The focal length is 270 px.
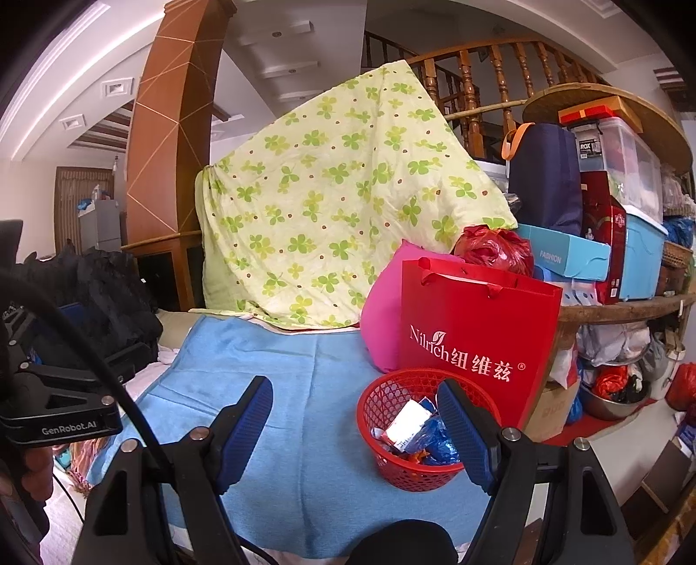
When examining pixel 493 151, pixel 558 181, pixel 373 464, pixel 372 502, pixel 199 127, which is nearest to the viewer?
pixel 372 502

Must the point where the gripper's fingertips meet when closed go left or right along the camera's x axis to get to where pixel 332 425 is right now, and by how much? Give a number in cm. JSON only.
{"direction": "left", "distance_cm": 4.4}

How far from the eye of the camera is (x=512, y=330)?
37.7 centimetres

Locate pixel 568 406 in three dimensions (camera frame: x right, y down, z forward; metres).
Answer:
(0.878, 0.409, 0.769)

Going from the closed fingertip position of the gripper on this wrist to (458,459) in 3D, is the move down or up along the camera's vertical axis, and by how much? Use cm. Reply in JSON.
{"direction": "down", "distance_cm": 18.4}

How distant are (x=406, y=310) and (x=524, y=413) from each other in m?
0.339

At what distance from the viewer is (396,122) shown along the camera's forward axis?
957 mm

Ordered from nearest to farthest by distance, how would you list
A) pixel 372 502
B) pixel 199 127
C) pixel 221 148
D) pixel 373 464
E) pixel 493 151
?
1. pixel 372 502
2. pixel 373 464
3. pixel 199 127
4. pixel 493 151
5. pixel 221 148

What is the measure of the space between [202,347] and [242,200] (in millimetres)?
745

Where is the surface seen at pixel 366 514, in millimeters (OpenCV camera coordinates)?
(22, 329, 328)

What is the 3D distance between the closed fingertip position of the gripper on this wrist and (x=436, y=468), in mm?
256

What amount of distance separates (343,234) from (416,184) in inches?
18.31

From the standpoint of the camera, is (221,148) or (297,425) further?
(221,148)

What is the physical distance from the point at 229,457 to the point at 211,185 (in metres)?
1.428

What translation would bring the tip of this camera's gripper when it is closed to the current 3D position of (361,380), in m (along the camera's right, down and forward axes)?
(0.022, 0.162, 0.564)

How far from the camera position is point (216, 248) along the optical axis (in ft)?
3.907

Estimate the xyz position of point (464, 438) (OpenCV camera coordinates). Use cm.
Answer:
(4.6, 5.5, 9.5)

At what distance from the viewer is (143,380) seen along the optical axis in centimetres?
65.6

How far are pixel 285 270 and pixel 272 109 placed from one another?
11.568 feet

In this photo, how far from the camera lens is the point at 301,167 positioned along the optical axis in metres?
1.144

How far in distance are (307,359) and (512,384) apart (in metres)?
0.590

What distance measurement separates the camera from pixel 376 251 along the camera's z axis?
1.103m

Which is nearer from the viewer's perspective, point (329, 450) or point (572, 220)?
point (329, 450)

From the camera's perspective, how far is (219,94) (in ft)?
7.721

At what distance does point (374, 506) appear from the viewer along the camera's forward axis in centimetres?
34.3

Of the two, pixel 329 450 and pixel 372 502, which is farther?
pixel 329 450

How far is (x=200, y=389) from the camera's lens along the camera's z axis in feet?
2.121
